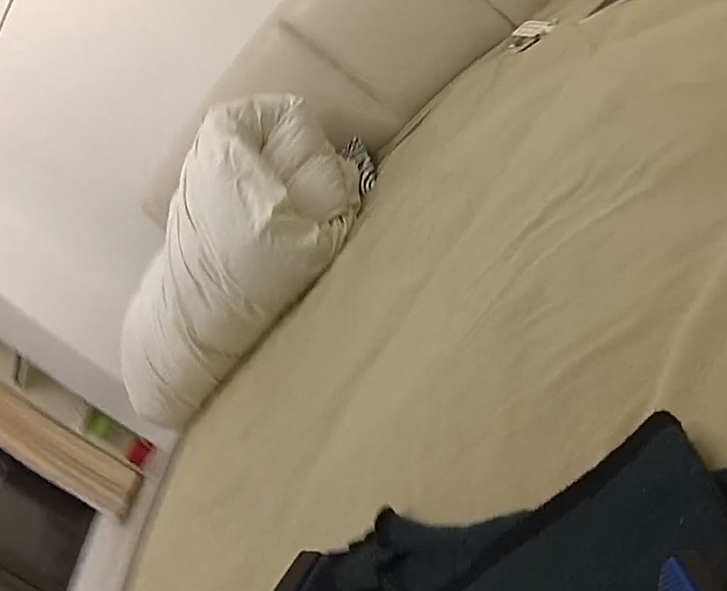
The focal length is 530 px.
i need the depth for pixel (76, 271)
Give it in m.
about 2.27 metres
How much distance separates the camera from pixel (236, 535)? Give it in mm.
about 597 millimetres
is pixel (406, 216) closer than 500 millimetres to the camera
no
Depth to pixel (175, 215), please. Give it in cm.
about 123 centimetres
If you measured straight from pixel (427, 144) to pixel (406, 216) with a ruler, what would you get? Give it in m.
about 0.37 metres
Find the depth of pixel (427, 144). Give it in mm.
about 1152 millimetres
